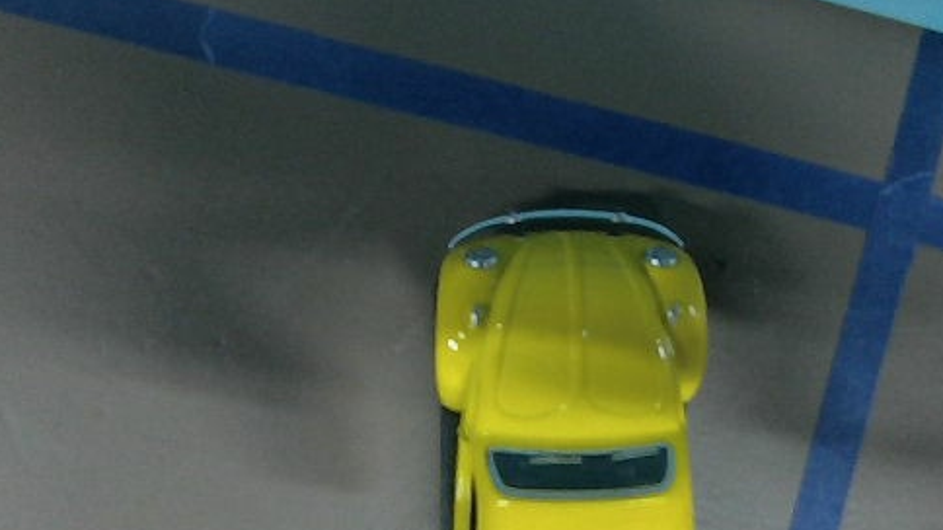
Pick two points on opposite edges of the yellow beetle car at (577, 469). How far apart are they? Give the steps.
Actual size ~ 4.1 cm
Opposite edges: (452, 469), (690, 469)
Apparent size = 690 - 452 = 238 px
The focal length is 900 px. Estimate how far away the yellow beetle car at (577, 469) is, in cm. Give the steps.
Distance = focal length * actual size / apparent size = 900 * 4.1 / 238 = 15.5 cm
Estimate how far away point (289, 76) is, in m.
0.169
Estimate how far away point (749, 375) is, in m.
0.180
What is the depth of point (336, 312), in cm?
17.2
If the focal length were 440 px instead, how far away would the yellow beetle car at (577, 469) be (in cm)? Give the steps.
Distance = focal length * actual size / apparent size = 440 * 4.1 / 238 = 7.6 cm
